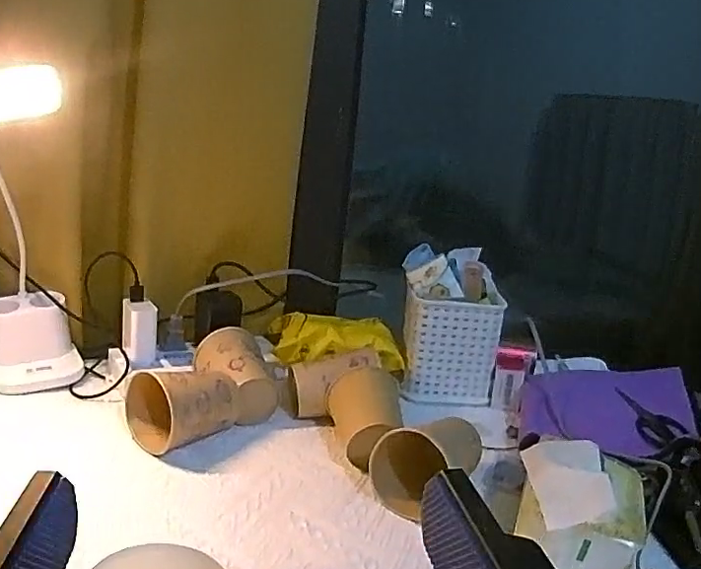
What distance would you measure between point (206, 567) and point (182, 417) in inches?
8.90

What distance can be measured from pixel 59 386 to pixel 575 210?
0.757m

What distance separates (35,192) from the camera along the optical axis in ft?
1.832

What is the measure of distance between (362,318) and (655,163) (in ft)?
2.009

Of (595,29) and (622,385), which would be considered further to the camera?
(595,29)

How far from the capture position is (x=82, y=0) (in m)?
0.507

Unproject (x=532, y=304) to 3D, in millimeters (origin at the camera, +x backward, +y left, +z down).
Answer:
(-907, -282, 28)

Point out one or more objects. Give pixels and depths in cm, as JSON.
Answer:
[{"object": "lit desk lamp", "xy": [31, 341], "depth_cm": 57.7}]

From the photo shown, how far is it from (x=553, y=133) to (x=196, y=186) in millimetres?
520

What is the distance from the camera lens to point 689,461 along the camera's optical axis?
1.645 feet

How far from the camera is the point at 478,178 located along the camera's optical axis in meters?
0.803

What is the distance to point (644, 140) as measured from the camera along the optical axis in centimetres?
92.7

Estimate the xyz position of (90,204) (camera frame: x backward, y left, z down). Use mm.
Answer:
(-596, 272, -87)

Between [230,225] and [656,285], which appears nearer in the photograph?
[230,225]

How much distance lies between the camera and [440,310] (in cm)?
63.2

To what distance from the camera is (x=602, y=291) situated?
3.190ft

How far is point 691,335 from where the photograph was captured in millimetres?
1088
